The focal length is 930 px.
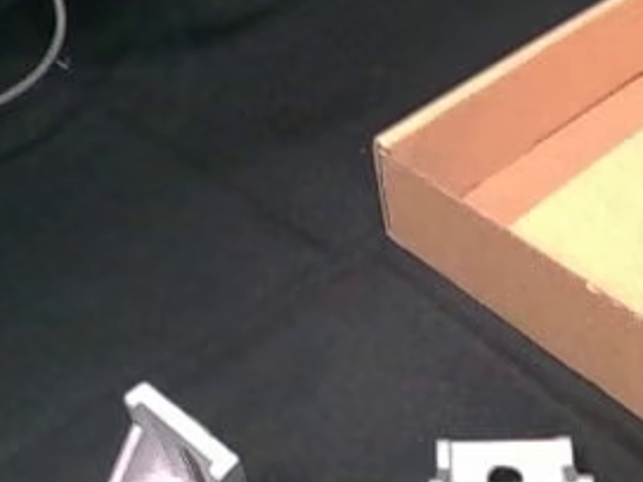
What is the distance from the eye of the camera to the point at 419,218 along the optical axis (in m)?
0.288

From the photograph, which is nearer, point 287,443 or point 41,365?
point 287,443

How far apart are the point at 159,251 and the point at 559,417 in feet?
0.480

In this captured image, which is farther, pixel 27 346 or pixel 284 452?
pixel 27 346

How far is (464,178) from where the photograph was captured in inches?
12.44

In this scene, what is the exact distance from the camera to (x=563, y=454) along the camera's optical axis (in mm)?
235

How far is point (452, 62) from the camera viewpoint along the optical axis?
38.4 centimetres

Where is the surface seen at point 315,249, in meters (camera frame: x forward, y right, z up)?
(0.313, -0.001, -0.003)

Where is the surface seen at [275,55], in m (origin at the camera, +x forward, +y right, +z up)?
(0.402, -0.019, 0.079)

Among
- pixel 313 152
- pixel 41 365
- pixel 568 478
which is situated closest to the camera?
pixel 568 478

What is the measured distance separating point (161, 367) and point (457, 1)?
0.226m

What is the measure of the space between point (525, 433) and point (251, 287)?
0.102 m

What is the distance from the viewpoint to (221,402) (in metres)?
0.272

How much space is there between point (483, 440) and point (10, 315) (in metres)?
0.158

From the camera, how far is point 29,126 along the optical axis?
0.386m

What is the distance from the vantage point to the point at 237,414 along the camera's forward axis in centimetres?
26.8

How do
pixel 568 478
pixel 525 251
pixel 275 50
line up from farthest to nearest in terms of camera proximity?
1. pixel 275 50
2. pixel 525 251
3. pixel 568 478

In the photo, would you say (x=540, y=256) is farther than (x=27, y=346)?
No

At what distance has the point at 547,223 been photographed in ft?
1.002

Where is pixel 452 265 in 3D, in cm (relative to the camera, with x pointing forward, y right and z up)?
(28.7, 4.1, -0.8)

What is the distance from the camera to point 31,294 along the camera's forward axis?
31.5cm

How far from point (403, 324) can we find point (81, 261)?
11.5 cm

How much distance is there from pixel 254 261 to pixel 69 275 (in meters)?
0.062
